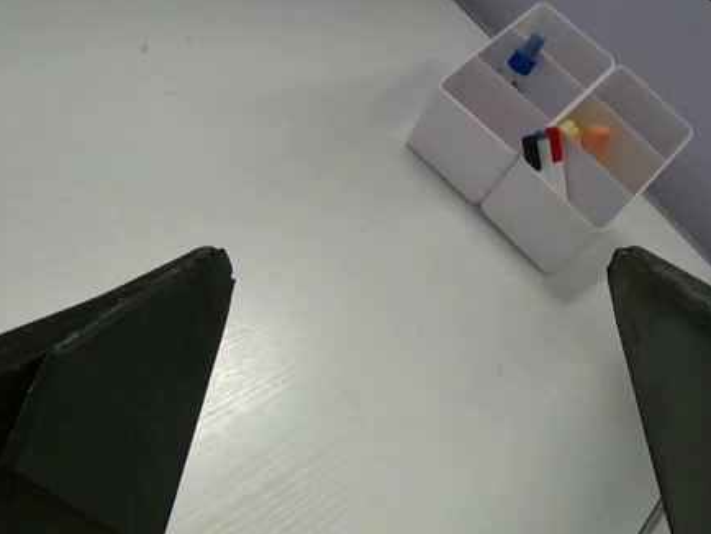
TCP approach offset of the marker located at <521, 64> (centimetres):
36.4
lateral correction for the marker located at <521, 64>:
right
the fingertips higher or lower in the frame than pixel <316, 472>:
higher
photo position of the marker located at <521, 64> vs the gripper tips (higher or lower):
higher
